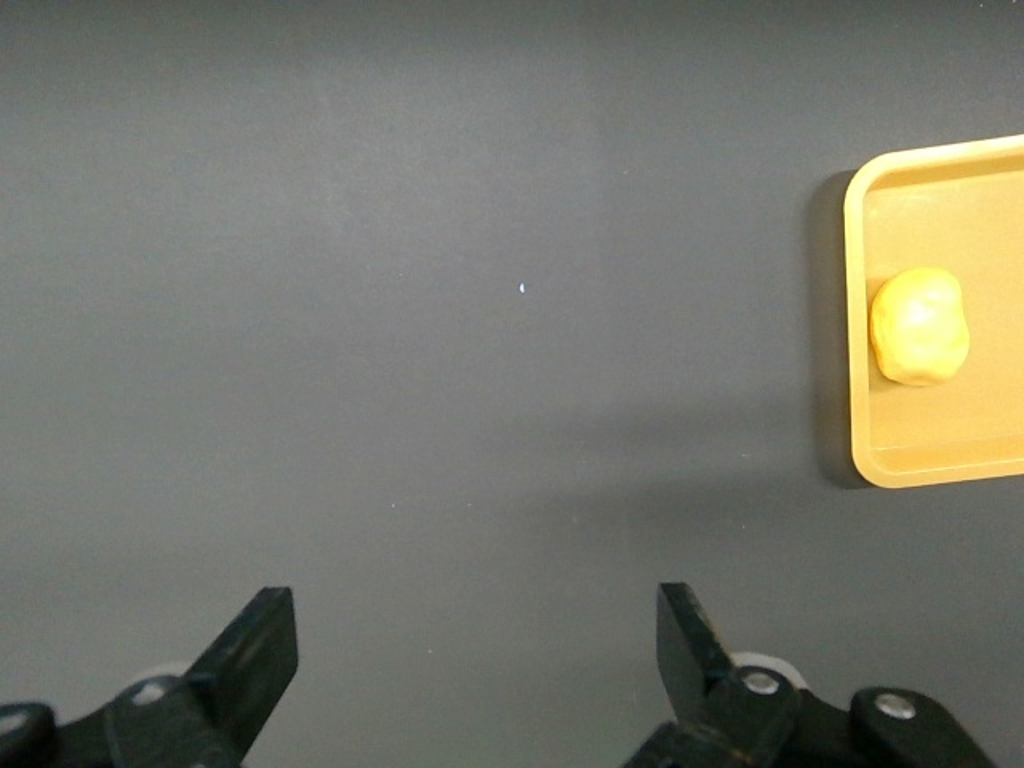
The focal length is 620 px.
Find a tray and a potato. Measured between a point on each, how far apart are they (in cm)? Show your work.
Tray: at (946, 456), depth ≈ 50.9 cm
Potato: at (919, 324), depth ≈ 45.1 cm
Offset in the image plane ≈ 12.0 cm
Depth offset = 50.9 − 45.1 = 5.8 cm
Total distance = √(offset in the image plane² + depth offset²) = √(12.0² + 5.8²) = 13.3 cm
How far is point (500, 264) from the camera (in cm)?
50.2
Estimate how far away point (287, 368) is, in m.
0.520
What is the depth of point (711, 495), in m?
0.531
